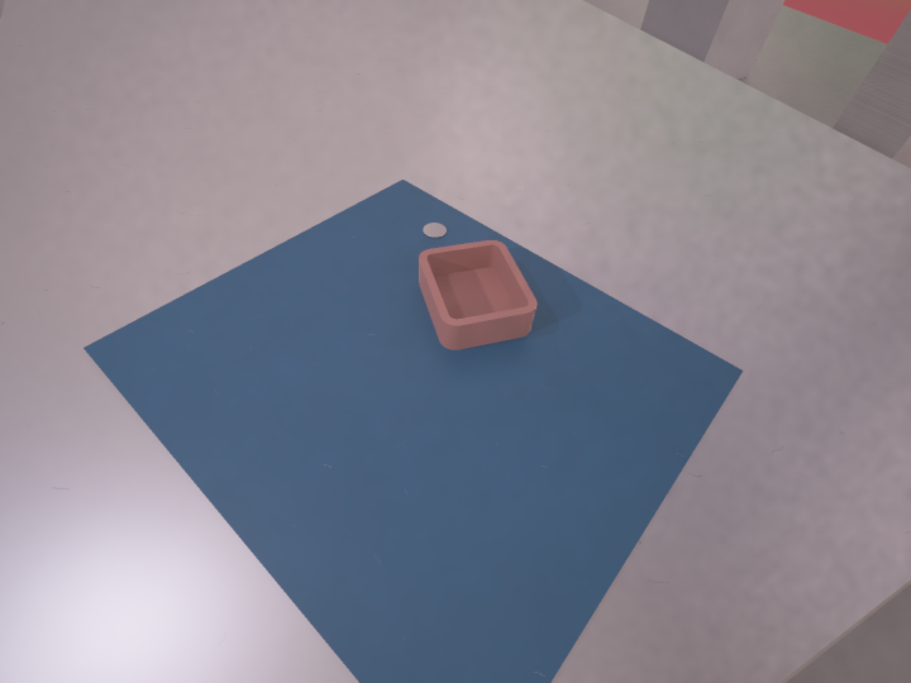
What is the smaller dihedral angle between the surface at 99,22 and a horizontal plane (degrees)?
About 0 degrees.
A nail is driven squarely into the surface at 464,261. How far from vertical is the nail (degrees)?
About 90 degrees.
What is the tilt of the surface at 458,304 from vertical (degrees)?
About 90 degrees.
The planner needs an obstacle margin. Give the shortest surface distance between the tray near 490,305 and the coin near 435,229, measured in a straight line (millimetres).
About 53 millimetres.
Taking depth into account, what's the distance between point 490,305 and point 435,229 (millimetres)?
About 126 millimetres.
